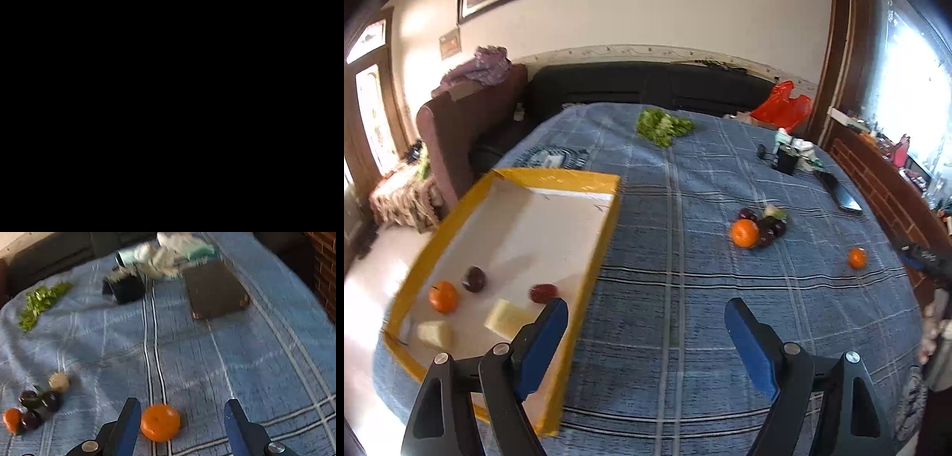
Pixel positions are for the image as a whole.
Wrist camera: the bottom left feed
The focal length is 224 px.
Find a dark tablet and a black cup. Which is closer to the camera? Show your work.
Dark tablet: pixel (215, 293), depth ≈ 31.7 cm
Black cup: pixel (128, 289), depth ≈ 37.5 cm
Depths: 31.7 < 37.5
Closer to the camera: dark tablet
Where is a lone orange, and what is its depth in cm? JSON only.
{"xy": [160, 422], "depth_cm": 18.9}
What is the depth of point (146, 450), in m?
0.20
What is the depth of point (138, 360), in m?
0.28
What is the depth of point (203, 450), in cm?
17.7
